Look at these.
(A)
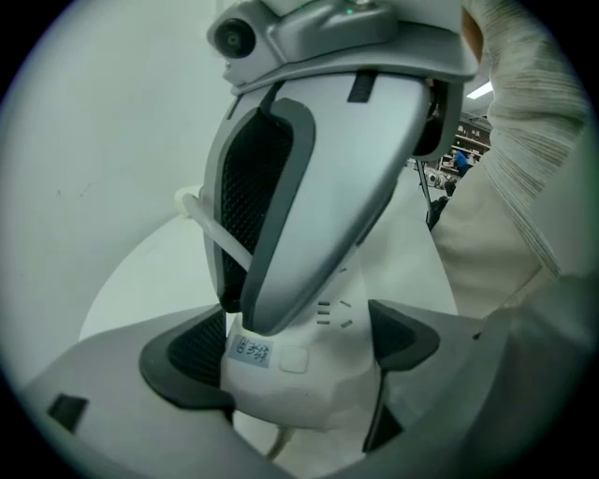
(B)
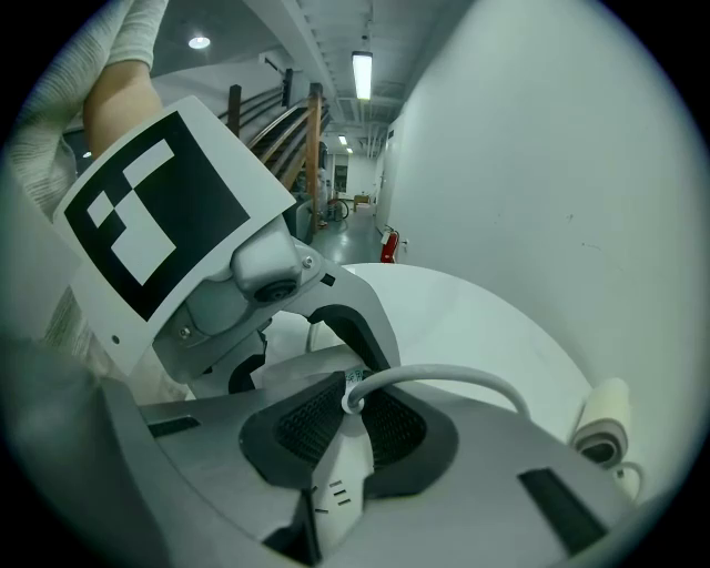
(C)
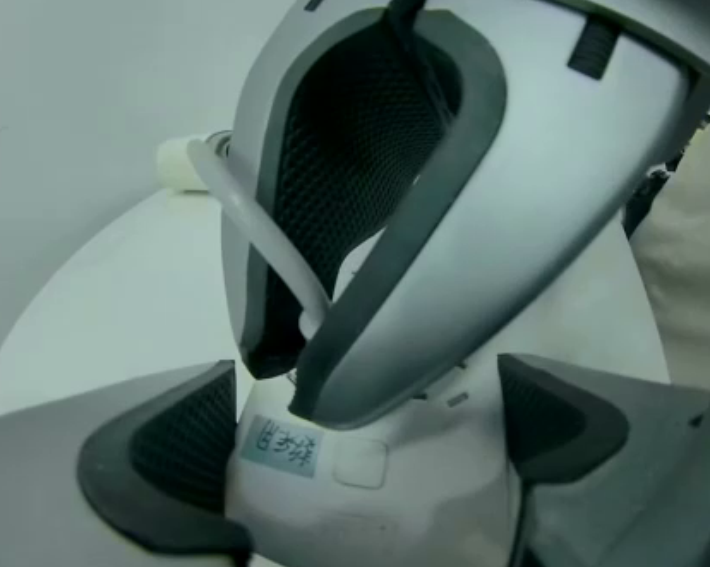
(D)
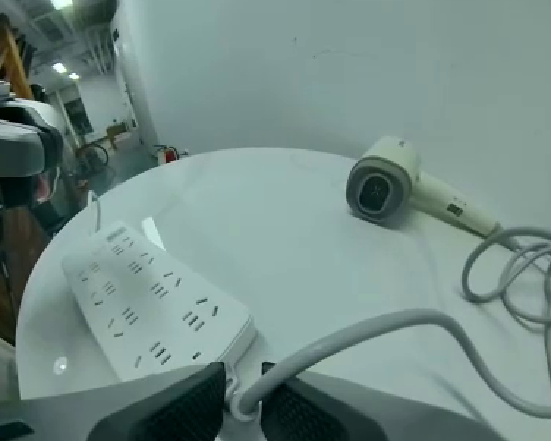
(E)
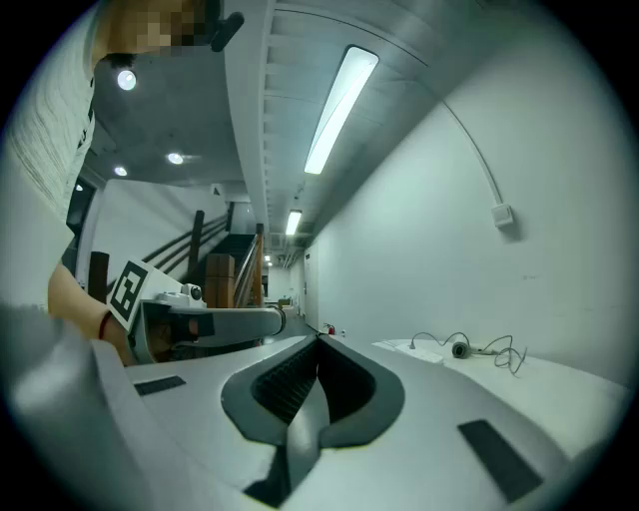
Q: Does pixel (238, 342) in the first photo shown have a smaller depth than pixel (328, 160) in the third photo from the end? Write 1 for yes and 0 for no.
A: 1
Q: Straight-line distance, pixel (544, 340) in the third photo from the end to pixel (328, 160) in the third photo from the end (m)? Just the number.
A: 0.136
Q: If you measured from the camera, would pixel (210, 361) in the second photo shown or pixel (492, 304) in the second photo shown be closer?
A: pixel (210, 361) in the second photo shown
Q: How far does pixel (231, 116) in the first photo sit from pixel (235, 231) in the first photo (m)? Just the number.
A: 0.080
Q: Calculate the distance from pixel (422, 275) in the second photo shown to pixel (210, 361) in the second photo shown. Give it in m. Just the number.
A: 0.346
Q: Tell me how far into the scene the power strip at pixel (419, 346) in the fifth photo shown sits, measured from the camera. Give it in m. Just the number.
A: 0.606
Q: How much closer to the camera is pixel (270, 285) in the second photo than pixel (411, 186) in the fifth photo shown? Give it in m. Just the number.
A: 0.826
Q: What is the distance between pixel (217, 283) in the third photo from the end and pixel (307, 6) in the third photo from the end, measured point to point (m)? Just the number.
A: 0.174
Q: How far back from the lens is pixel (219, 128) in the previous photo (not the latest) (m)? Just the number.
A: 0.881
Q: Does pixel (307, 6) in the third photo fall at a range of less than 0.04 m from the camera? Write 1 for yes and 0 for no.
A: 0
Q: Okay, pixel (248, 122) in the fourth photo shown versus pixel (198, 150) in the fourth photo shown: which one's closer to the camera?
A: pixel (248, 122) in the fourth photo shown
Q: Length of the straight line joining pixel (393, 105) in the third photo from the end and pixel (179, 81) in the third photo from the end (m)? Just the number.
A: 0.410
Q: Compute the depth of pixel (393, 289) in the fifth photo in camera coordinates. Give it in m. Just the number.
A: 1.061
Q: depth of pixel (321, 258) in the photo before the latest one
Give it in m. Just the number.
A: 0.208
